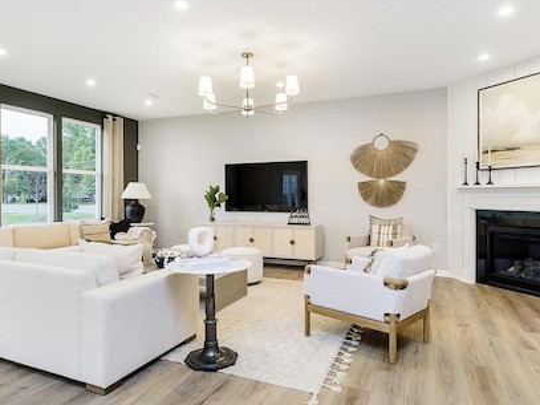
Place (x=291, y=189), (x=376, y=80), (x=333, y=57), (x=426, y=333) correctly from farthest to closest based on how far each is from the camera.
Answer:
(x=291, y=189) → (x=376, y=80) → (x=333, y=57) → (x=426, y=333)

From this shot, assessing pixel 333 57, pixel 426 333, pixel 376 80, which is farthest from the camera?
pixel 376 80

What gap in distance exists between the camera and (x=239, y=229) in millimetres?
6131

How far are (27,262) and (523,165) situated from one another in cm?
507

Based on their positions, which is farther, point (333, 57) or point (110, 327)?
point (333, 57)

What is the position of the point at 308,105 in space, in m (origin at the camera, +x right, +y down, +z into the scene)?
(0.61, -1.58, 6.20)

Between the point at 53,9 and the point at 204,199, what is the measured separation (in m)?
4.31

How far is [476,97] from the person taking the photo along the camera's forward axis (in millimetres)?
5019

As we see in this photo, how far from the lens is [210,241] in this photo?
2.84 metres

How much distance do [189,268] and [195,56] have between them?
248 cm

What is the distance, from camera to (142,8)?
290 centimetres

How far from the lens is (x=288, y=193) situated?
6.28 m

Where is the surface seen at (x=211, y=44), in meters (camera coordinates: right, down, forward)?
(-0.58, -1.54, 3.63)

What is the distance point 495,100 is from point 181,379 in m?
4.72

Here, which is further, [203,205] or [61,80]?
[203,205]

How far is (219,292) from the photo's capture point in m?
3.84

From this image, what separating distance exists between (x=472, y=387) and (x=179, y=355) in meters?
1.91

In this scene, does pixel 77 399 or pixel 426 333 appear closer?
pixel 77 399

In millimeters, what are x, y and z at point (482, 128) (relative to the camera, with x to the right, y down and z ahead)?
(2657, -939, 4962)

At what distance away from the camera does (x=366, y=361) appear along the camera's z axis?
8.90ft

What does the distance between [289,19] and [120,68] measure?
224 centimetres

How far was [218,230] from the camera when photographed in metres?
6.24

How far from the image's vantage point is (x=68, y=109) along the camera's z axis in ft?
19.2
